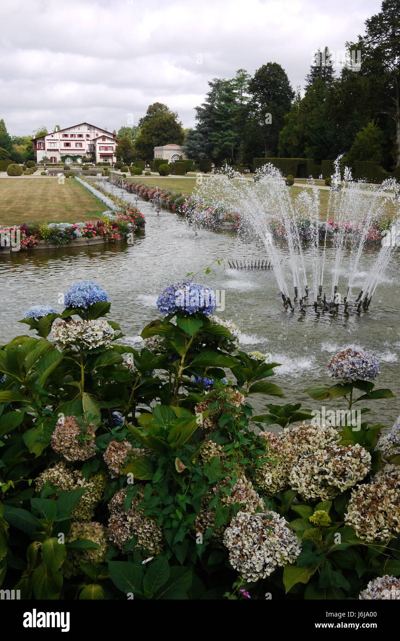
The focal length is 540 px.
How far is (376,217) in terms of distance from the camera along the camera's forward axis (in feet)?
67.1

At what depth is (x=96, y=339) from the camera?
8.14 feet

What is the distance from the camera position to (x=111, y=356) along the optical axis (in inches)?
100

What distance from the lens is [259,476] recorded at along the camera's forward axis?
88.9 inches

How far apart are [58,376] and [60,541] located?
36.3 inches

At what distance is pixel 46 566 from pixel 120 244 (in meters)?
14.6

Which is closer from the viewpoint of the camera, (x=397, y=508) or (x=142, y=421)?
(x=397, y=508)

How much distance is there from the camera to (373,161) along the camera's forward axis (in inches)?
1548

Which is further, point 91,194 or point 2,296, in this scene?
point 91,194

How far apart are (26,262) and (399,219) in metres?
13.4

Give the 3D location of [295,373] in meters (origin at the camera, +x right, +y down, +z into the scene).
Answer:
(1.11, 0.62, 6.24)

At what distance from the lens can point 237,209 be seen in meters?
21.5

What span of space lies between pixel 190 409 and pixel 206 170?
2522 inches

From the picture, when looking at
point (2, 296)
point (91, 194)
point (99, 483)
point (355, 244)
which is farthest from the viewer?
point (91, 194)

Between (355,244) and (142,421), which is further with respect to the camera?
(355,244)

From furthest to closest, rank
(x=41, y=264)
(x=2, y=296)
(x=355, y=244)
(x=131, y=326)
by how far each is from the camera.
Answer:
1. (x=355, y=244)
2. (x=41, y=264)
3. (x=2, y=296)
4. (x=131, y=326)

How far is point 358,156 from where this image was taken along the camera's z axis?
4031 cm

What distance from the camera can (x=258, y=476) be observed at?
2.25m

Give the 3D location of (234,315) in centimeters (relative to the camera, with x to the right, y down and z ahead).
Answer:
(56, -8, 860)

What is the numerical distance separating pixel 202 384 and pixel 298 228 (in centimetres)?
1553

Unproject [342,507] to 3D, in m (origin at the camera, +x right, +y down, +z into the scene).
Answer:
(0.55, 0.72, 2.08)

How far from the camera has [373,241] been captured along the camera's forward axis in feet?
55.5

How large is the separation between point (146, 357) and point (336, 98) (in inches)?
1739
